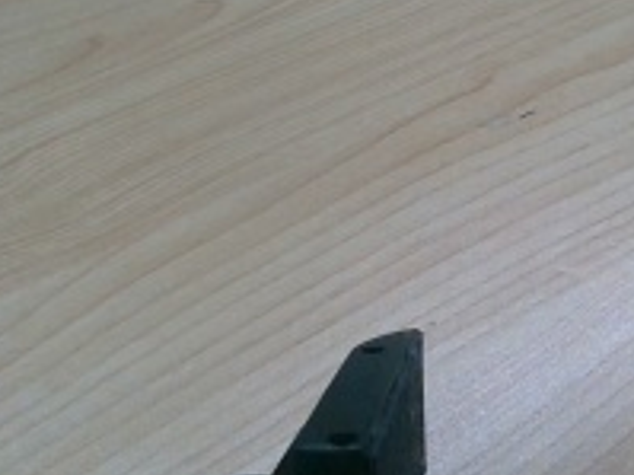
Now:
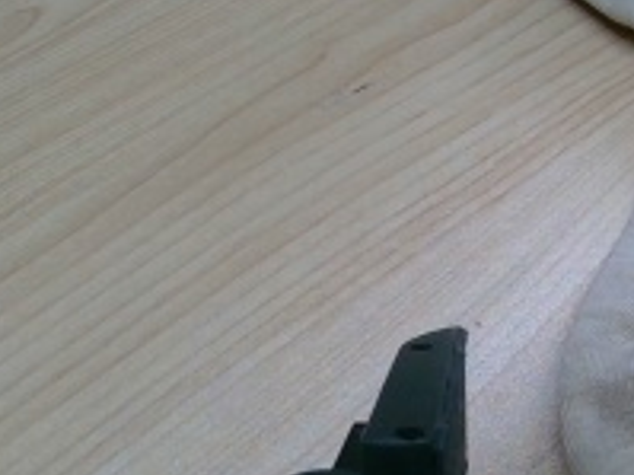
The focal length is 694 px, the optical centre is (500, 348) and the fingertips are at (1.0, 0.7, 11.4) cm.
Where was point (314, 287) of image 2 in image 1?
[487, 296]
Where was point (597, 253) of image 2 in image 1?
out of view
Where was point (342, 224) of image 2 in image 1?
[512, 240]
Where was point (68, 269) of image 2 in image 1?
[250, 248]
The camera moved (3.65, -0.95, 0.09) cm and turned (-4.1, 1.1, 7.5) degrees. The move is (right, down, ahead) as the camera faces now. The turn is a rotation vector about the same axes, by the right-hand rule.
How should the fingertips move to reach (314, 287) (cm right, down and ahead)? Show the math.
In image 1: (487, 296)
Lens distortion: small
Without the rotation = (487, 296) rotated by (4.1, -1.1, -7.5) degrees = (464, 249)
Disparity in x = 464 - 314 = 150 px
Pixels from centre = 464 - 500 = -36 px
Depth = (focal length * move right - pixels from centre * move ahead) / disparity = (694 * 3.65 - (-36) * 0.09) / 150 = (2533.1 - (-3.24)) / 150 = 2536.34 / 150 = 16.9 cm
Right of the camera = (x - centre x) * depth / focal length = (314 - 500) * 16.9 / 694 = -4.5 cm
Down from the camera = (y - centre y) * depth / focal length = (287 - 348) * 16.9 / 694 = -1.5 cm
Offset = (right, down, depth) - fingertips = (-4.5, -1.5, 16.9) - (1.0, 0.7, 11.4) = (-5.5, -2.2, 5.5) cm
Between the fingers? no
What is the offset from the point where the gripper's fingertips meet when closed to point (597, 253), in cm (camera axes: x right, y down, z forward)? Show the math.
In image 1: out of view, so can't triangulate
Depth ~ 17.3 cm
Right of the camera = (x - centre x) * depth / focal length = (597 - 500) * 17.3 / 694 = 2.4 cm
Down from the camera = (y - centre y) * depth / focal length = (253 - 348) * 17.3 / 694 = -2.4 cm
Offset = (right, down, depth) - fingertips = (2.4, -2.4, 17.3) - (1.0, 0.7, 11.4) = (1.4, -3.1, 5.9) cm
Between the fingers? no
